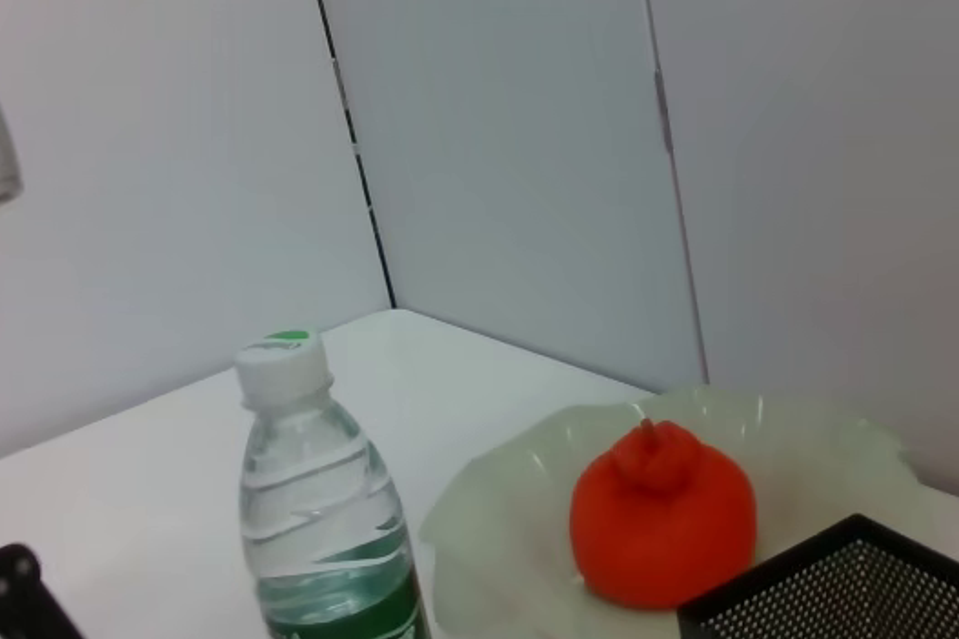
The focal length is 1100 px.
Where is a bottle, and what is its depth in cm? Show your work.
Position in the image: (333, 537)
Endpoints: (241, 533), (399, 498)
Size in the image = √((399 - 241)² + (533 - 498)²) = 162 px
Physical size ≈ 5.9 cm
Distance = focal length × physical size / size in the image = 1100 × 5.9 / 162 = 40.1 cm
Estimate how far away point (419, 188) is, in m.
0.914
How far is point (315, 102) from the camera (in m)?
0.960
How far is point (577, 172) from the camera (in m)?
0.728
